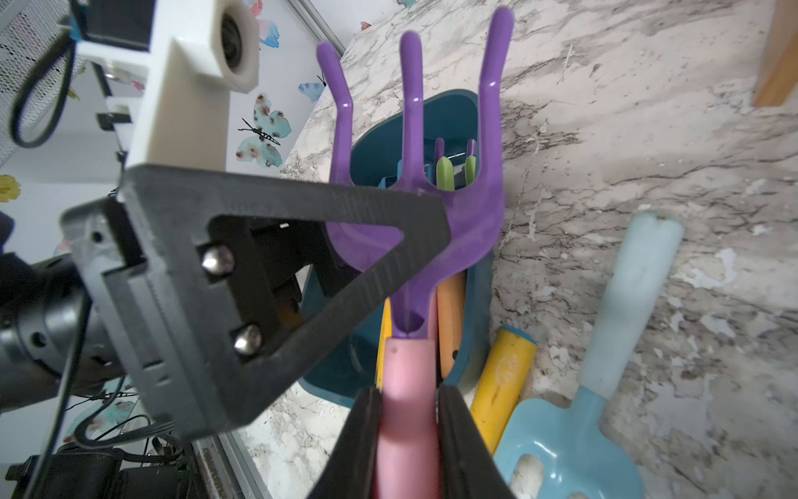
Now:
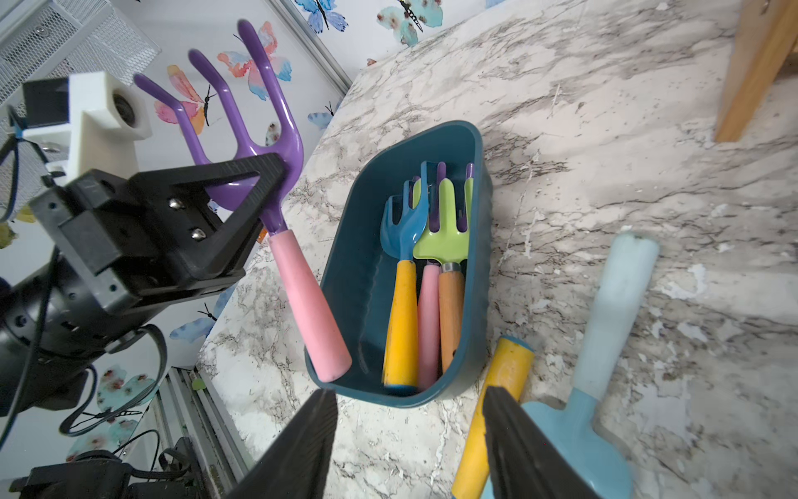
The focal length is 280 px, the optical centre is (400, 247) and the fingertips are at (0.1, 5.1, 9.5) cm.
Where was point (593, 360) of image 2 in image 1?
[604, 356]
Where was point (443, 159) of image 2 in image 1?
[442, 134]
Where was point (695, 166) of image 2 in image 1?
[728, 135]
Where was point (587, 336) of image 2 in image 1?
[596, 328]
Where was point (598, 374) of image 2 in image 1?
[608, 371]
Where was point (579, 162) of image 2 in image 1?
[592, 132]
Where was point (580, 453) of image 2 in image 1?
[585, 456]
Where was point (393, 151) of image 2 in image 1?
[388, 124]
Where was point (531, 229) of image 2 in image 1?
[536, 208]
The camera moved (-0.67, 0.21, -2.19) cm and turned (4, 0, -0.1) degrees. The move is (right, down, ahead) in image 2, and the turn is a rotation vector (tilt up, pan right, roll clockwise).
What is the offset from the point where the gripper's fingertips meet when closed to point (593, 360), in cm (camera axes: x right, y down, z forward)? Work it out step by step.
Match in image 1: (604, 356)
Lens distortion: small
Corrected for the turn = (604, 356) rotated by (-4, 0, 0.1) degrees = (610, 380)
Disparity in y = 380 - 360 = 20 px
Pixels from centre = 380 - 247 = 133 px
Depth = (focal length * move down - pixels from centre * move ahead) / disparity = (280 * 0.21 - 133 * (-2.19)) / 20 = (58.8 - (-291.27)) / 20 = 350.07 / 20 = 17.5 cm
Right of the camera ~ 12.1 cm
Down from the camera ~ 6.6 cm
From the fingertips = (right, down, depth) - fingertips = (12.1, 6.6, 17.5) - (0.1, 5.1, 9.5) = (12.0, 1.5, 8.0) cm
Between the fingers? no
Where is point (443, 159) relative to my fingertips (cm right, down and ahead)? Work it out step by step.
Match in image 1: (442, 134)
Lens distortion: small
Corrected for the turn = (442, 134) rotated by (-4, 0, 0.1) degrees = (441, 156)
Disparity in y = 156 - 159 = -3 px, too small to triangulate
Depth by eye ~ 30.4 cm
Right of the camera ~ 4.7 cm
Down from the camera ~ -8.9 cm
From the fingertips = (right, down, depth) - fingertips = (4.7, -8.9, 30.4) - (0.1, 5.1, 9.5) = (4.6, -14.0, 20.9) cm
Between the fingers? no
